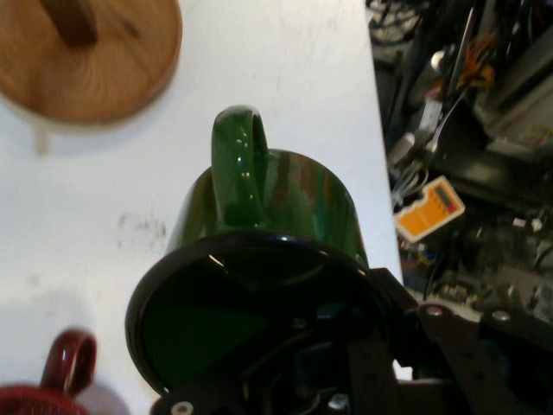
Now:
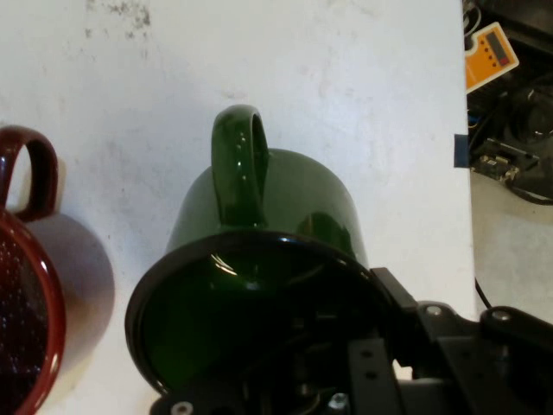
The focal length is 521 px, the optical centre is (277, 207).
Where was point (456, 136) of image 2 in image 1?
hidden
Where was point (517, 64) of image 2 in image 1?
[463, 210]
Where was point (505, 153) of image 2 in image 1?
[462, 282]
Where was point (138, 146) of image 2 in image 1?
hidden
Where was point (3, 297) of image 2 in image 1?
out of view
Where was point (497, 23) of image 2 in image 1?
[443, 177]
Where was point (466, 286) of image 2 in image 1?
out of view
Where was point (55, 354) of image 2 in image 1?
out of view
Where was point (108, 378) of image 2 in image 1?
out of view
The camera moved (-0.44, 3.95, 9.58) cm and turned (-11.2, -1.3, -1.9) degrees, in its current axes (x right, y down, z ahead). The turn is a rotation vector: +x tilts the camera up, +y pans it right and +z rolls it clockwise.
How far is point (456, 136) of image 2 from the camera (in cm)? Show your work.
Same point in image 1: hidden, so can't triangulate
Estimated depth ≈ 27.3 cm
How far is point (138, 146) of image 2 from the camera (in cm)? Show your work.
Same point in image 1: hidden, so can't triangulate
Estimated depth ≈ 26.9 cm
